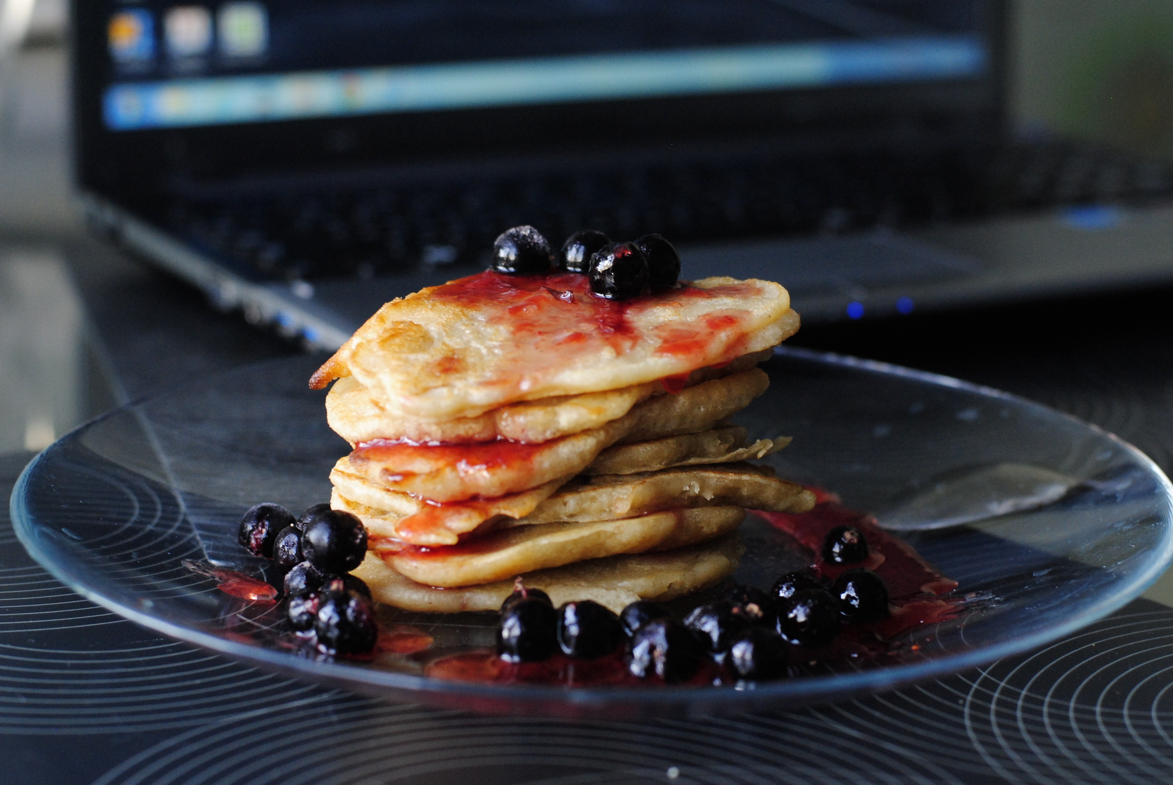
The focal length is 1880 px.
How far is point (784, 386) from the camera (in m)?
0.454
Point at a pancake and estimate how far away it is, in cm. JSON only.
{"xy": [547, 342], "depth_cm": 36.6}
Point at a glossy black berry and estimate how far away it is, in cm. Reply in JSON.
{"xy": [665, 651], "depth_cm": 32.6}
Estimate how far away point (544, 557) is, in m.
0.357
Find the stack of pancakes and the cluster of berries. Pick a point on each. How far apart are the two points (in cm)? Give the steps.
Stack of pancakes: at (554, 438), depth ≈ 35.8 cm
Cluster of berries: at (705, 628), depth ≈ 33.9 cm
Offset across the image ≈ 4.4 cm
Depth offset = 35.8 - 33.9 = 1.9 cm
Total distance = √(offset across the image² + depth offset²) = √(4.4² + 1.9²) = 4.8 cm
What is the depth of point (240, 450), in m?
0.415
